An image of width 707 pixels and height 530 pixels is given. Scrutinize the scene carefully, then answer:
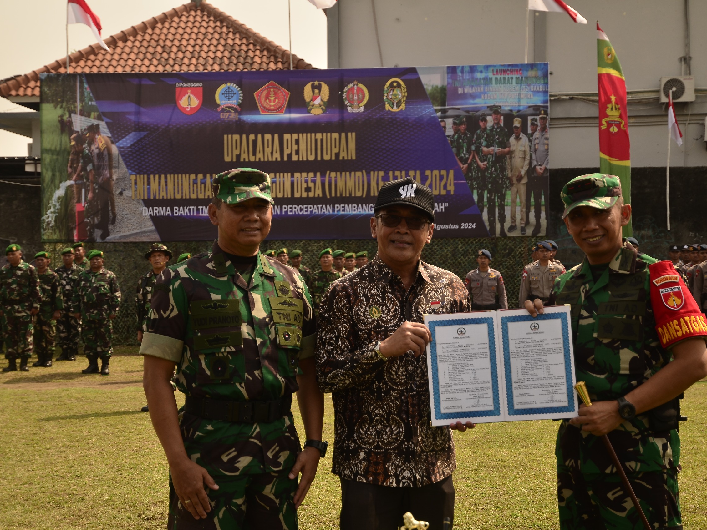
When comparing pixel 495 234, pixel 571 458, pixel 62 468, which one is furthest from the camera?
pixel 495 234

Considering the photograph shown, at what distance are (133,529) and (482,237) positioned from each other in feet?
39.9

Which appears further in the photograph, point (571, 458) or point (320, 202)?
point (320, 202)

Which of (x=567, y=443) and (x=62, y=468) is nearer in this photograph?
(x=567, y=443)

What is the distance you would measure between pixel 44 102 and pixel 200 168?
410 cm

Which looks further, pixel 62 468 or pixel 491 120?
pixel 491 120

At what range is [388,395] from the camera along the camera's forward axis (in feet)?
8.84

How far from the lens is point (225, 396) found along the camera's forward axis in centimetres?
270

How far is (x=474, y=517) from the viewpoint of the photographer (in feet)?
15.5

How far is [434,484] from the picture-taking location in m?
2.70

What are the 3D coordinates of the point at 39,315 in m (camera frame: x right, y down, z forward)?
(-6.66, 1.08, 13.95)

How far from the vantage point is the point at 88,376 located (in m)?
12.5

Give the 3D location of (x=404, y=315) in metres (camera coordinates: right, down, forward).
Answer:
(0.22, 0.21, 2.80)

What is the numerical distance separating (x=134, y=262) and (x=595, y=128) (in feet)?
42.4

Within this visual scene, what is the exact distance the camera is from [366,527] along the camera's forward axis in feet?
8.51

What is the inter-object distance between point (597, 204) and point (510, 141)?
1333 centimetres

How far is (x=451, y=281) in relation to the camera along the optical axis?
119 inches

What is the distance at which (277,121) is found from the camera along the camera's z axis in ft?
52.3

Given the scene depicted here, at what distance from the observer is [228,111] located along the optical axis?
52.3 ft

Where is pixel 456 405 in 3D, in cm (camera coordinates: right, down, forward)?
(41, 56, 262)

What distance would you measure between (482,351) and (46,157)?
15.7 meters

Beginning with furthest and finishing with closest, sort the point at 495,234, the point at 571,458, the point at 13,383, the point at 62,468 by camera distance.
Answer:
1. the point at 495,234
2. the point at 13,383
3. the point at 62,468
4. the point at 571,458

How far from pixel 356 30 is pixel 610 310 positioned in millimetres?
18489
